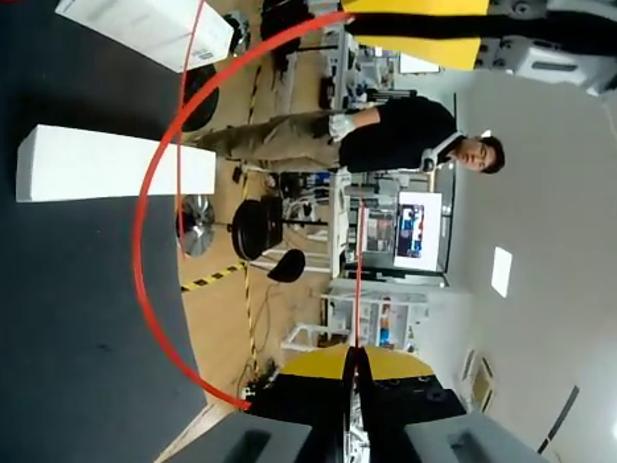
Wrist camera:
point [572, 127] distance to camera (meters): 1.39
depth to point [397, 341] (meters): 4.40
Euclidean point [474, 115]–point [459, 147] (meters): 4.33
spatial distance point [572, 127] to point [589, 191] (meters): 0.61
point [474, 115]-point [459, 147] closer to camera: point [459, 147]
foreground pick, point [497, 335] vs point [542, 302]: point [542, 302]
point [589, 191] distance from viewpoint (meters): 1.24
est. distance point [397, 341] to point [497, 335] (meters): 1.93
